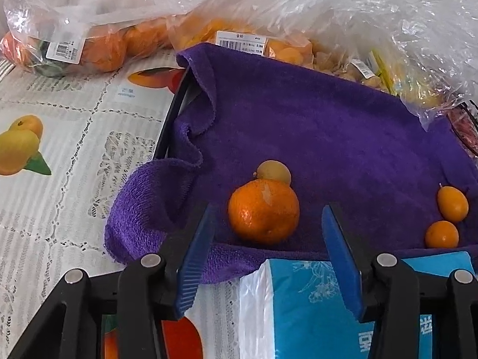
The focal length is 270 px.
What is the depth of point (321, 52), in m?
0.30
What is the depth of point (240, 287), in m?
0.14
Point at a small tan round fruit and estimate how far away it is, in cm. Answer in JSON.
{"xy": [269, 170], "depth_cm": 19.1}
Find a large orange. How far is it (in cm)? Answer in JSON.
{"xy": [264, 208], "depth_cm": 14.6}
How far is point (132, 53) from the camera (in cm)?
26.0
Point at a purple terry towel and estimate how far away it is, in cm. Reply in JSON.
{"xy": [350, 144], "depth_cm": 27.0}
